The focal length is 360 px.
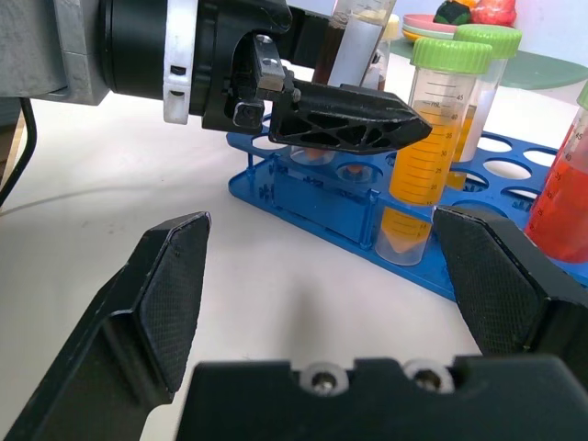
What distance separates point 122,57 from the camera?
13.4 cm

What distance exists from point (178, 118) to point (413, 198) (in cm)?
11.5

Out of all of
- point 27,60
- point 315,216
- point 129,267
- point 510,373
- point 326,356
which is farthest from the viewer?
point 315,216

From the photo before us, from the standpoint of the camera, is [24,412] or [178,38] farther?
[178,38]

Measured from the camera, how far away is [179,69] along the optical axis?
138 millimetres

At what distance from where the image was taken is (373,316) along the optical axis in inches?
7.11

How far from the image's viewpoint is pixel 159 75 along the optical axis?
0.463ft

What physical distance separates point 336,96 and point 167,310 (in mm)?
110

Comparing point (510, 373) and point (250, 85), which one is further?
point (250, 85)

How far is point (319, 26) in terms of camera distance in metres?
0.193

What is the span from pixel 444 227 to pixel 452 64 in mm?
80

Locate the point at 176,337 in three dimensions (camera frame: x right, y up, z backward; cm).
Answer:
(-2.3, -2.4, -7.4)

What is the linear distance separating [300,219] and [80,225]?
0.144 meters

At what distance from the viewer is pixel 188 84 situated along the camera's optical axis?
0.140 metres

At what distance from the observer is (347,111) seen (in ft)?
0.480

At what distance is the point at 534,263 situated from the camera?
67 mm

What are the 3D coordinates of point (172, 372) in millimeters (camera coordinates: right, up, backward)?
(-23, -30, -71)

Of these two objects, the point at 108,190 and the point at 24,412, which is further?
the point at 108,190

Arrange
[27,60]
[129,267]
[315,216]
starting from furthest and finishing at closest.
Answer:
[315,216] → [27,60] → [129,267]

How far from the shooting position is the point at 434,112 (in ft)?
0.501

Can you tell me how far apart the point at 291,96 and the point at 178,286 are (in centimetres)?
9.0

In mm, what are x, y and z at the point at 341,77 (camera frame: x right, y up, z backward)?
(30, 82, -209)

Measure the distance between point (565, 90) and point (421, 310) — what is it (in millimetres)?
458
